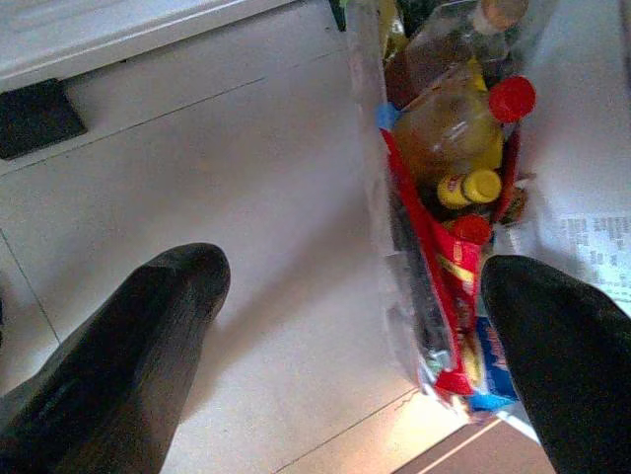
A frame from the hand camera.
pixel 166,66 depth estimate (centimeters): 57.7
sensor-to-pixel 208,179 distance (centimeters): 59.3
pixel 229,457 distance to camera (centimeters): 60.2
